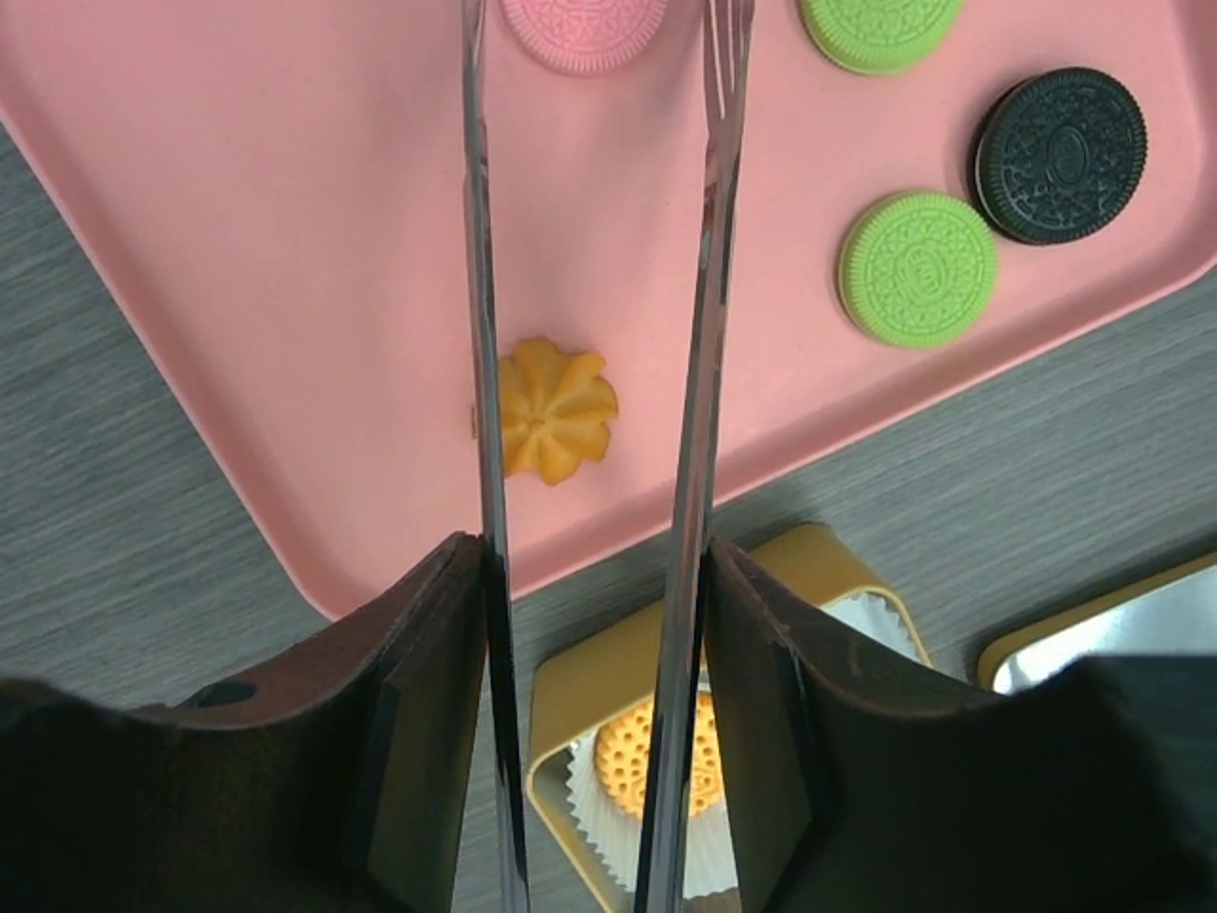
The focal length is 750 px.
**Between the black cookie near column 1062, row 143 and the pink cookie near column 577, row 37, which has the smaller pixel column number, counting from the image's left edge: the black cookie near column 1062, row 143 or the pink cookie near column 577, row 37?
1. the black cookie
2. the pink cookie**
2.

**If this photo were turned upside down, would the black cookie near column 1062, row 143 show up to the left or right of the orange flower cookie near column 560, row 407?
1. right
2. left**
2.

